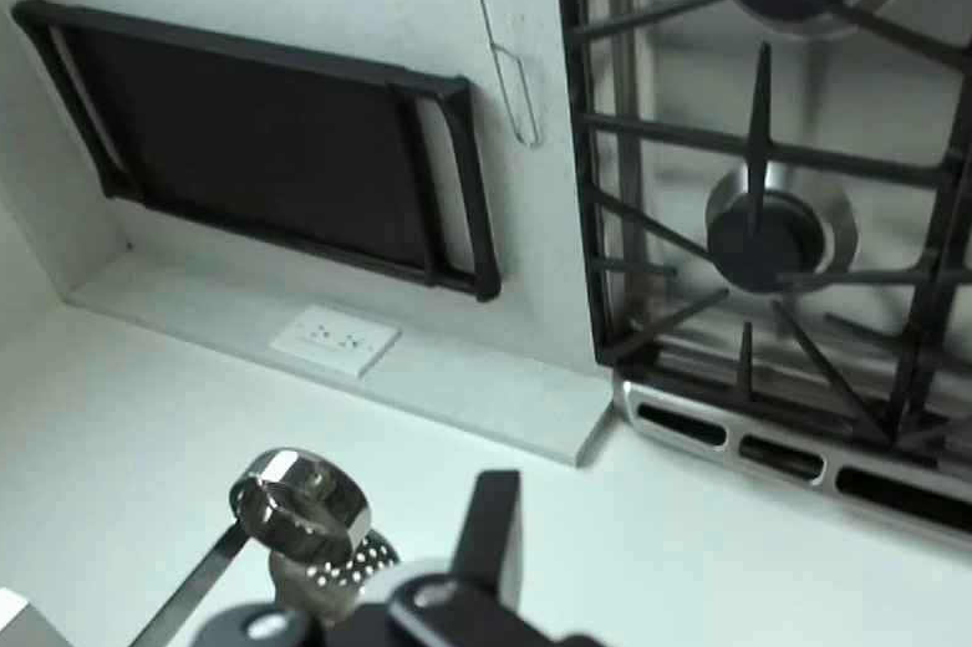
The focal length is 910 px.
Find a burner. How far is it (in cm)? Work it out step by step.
Position in the image: (808, 238)
Edge pixels: (709, 232), (856, 225)
Apparent size = sqrt((856 - 709)^2 + (232 - 225)^2) = 147 px
Actual size: about 10.8 cm
Distance = focal length * actual size / apparent size = 910 * 10.8 / 147 = 66.9 cm
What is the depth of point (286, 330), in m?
0.986
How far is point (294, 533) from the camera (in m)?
0.442
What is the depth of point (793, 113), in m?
0.609
